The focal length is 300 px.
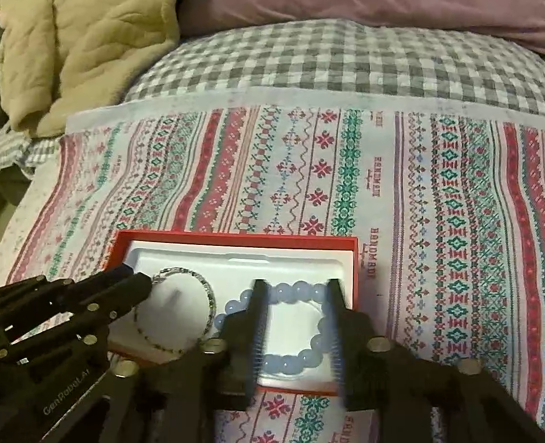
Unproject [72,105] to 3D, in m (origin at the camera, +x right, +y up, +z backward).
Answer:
(-0.390, 0.215, -0.443)

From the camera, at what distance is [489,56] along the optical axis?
0.283 m

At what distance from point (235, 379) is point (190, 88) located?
1.232 feet

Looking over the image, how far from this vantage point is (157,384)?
2.74 inches

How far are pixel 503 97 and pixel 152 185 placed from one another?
16.54 inches

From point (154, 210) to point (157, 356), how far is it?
0.160 m

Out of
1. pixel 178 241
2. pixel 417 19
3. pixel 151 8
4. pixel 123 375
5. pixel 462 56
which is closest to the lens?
pixel 123 375

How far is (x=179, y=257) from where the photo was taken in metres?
0.215

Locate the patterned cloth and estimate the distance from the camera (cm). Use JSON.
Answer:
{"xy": [451, 225], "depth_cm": 21.0}

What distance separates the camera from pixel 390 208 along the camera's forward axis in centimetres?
23.4

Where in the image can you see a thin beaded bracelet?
(191, 274)

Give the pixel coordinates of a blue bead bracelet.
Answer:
(307, 356)

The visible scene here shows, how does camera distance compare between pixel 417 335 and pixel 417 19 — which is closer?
pixel 417 335

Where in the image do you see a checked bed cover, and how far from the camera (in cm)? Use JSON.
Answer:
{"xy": [355, 56], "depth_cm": 31.2}

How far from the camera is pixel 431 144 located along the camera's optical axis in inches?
9.34

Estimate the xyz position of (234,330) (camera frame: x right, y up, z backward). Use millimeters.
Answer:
(-13, -36, -94)

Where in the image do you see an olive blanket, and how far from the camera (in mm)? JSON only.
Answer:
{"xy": [90, 22], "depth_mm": 468}

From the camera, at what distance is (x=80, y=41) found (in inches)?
18.72

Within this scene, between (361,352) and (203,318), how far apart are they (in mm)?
137

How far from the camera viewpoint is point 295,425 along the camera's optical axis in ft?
0.549

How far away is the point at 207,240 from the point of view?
20.4 cm

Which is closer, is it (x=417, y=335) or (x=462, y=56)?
(x=417, y=335)
